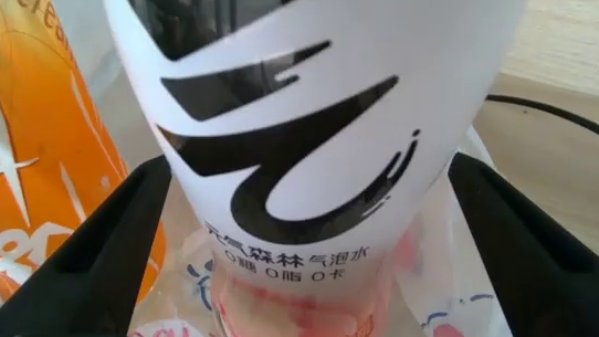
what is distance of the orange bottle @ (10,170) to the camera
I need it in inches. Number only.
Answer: 4
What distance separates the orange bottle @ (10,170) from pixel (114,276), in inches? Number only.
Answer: 2
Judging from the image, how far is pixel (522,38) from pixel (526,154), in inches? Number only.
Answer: 4
